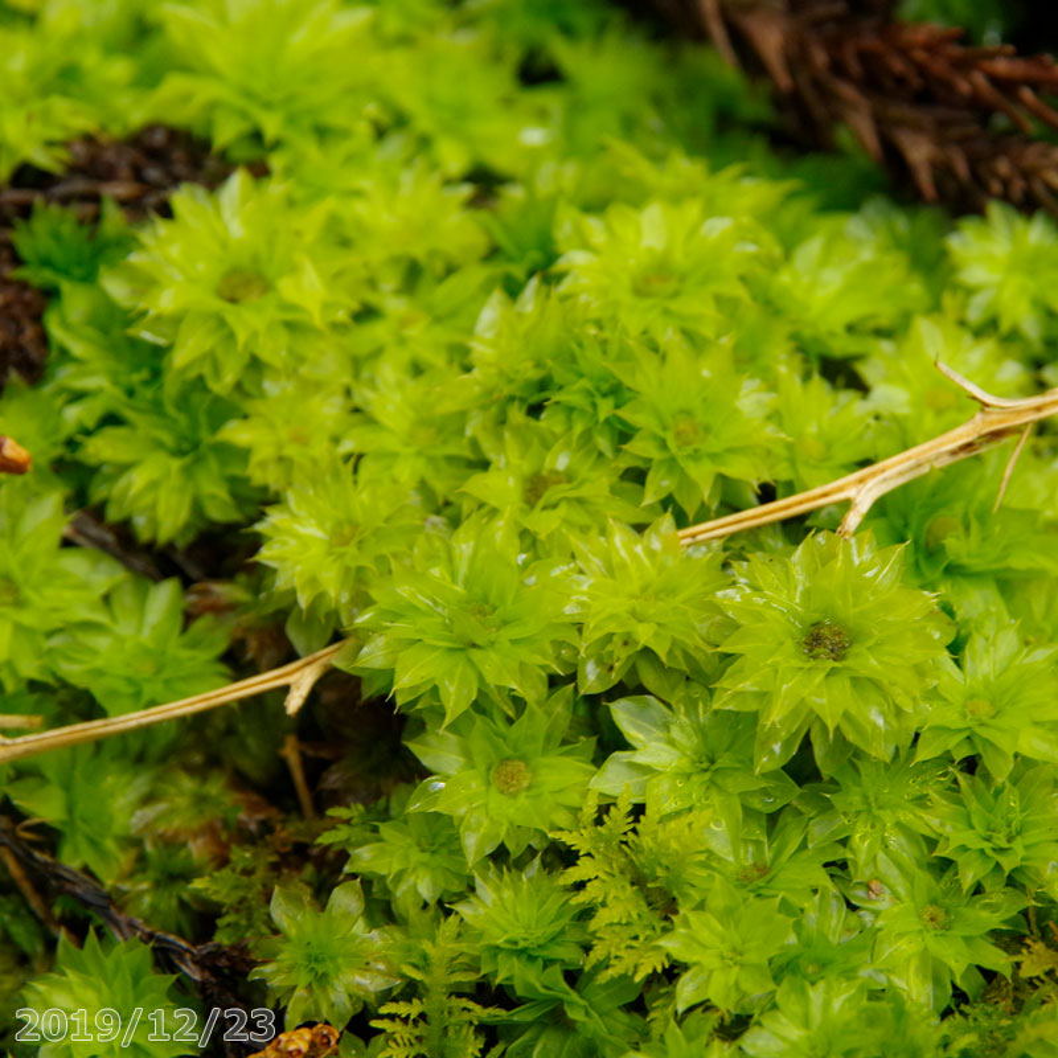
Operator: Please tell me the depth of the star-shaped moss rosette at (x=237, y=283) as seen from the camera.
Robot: ~9.9 cm
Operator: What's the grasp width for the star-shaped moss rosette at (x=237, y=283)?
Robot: ~1.5 cm
